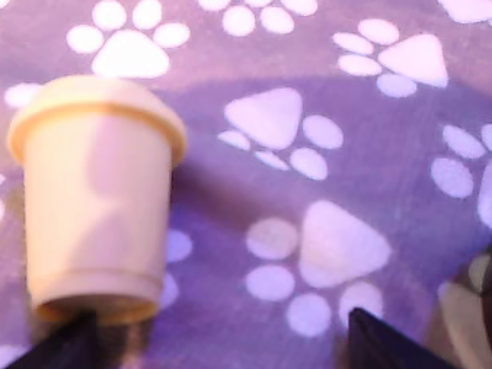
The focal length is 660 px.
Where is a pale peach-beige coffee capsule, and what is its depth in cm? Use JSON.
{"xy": [96, 144], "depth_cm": 12.4}
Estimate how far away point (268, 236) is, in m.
0.147
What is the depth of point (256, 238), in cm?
14.6
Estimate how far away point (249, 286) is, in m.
0.141
